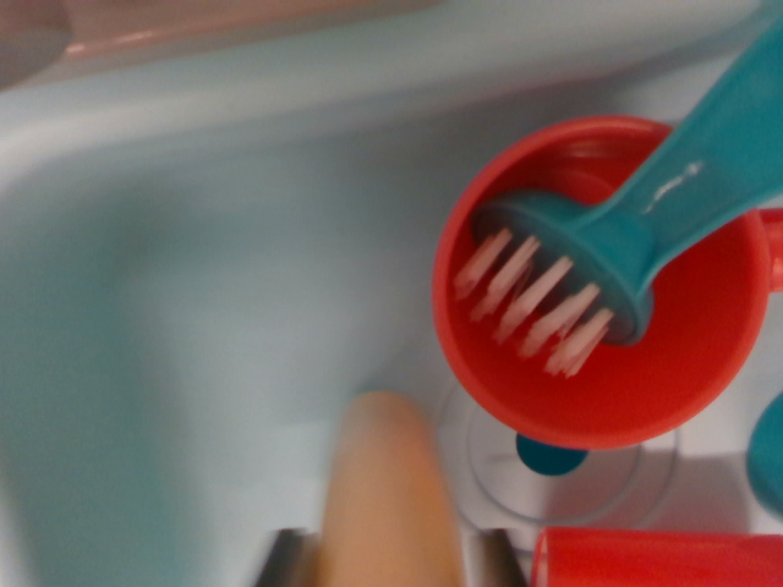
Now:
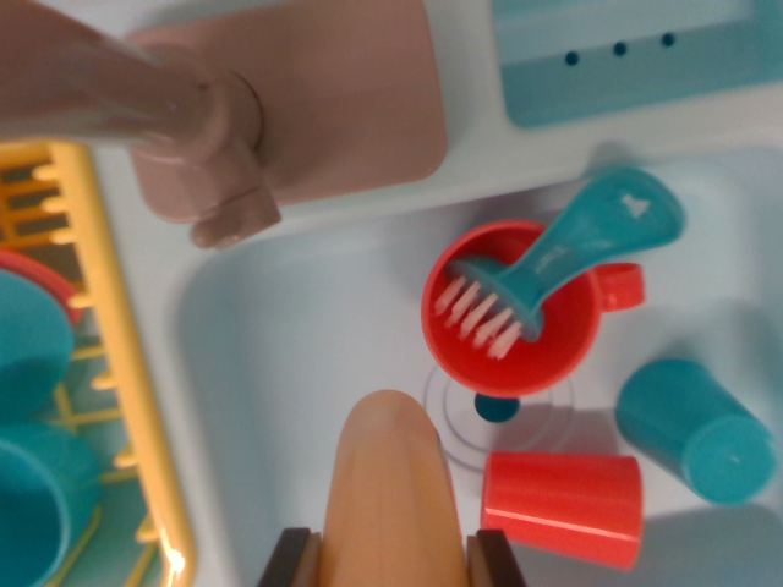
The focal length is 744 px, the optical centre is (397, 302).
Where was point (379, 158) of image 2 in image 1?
out of view
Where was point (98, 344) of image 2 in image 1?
out of view
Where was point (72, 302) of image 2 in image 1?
out of view
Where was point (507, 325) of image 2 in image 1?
[588, 316]
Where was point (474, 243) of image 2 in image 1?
[526, 167]
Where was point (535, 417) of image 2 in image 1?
[613, 469]
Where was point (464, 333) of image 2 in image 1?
[505, 330]
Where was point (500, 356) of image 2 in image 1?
[571, 371]
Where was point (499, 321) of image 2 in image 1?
[574, 307]
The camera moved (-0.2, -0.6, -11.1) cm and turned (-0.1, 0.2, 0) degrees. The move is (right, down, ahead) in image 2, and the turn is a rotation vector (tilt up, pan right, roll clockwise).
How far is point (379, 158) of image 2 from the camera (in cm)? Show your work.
Same point in image 1: out of view, so can't triangulate
Estimated depth ≈ 19.8 cm
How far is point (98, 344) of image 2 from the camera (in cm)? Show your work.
Same point in image 1: out of view, so can't triangulate
Estimated depth ≈ 28.1 cm
